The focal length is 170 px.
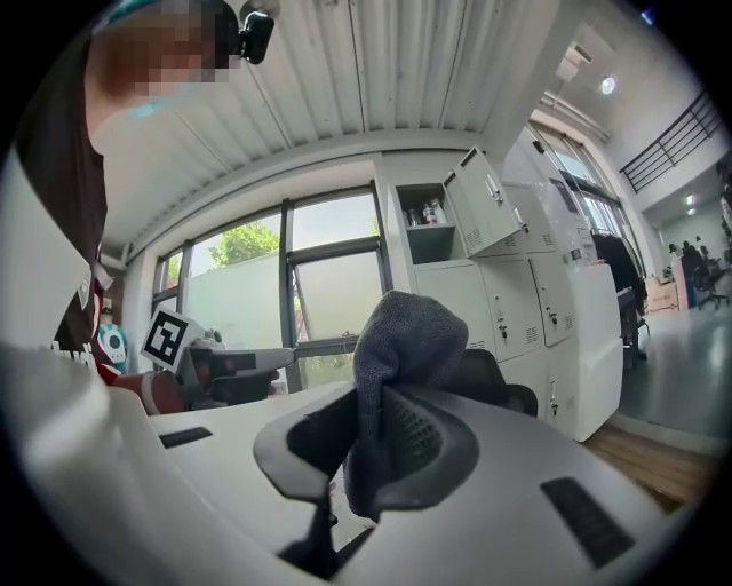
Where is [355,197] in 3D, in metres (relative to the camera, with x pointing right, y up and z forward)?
(-0.172, 1.052, 1.733)

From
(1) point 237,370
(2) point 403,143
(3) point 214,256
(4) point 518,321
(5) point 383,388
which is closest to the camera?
(5) point 383,388

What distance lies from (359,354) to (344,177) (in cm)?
193.3

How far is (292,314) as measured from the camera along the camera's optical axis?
1.49m

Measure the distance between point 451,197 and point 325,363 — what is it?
1.52 metres

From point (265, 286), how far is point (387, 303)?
1797mm

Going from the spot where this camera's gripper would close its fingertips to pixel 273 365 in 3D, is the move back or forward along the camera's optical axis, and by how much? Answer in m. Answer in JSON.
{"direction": "forward", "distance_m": 0.089}

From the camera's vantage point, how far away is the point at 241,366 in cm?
17.5

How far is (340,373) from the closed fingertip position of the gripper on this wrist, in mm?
1493

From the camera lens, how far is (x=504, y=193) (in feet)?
1.62

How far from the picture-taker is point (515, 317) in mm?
637

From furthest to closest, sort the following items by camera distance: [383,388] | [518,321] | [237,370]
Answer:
[518,321]
[237,370]
[383,388]

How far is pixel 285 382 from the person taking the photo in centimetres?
132.9

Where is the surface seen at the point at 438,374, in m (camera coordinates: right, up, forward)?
(0.043, -0.052, 0.102)

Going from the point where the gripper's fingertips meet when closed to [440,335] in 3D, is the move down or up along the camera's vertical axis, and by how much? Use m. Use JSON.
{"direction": "up", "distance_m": 0.028}

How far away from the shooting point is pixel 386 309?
0.10 m

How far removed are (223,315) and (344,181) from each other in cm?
193.5

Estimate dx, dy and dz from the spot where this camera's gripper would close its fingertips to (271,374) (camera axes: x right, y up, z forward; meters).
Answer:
(-0.124, -0.053, 0.092)

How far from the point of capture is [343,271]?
5.284ft

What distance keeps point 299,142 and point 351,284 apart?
155.8 cm

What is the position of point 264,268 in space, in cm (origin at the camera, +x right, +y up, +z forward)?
(-108.7, 26.7, 160.5)

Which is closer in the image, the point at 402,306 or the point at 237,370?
the point at 402,306

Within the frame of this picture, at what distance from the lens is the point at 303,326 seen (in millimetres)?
1524

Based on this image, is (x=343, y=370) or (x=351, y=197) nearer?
(x=343, y=370)

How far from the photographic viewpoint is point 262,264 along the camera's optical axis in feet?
5.30

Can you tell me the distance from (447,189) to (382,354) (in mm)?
970

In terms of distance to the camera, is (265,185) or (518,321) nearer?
(518,321)
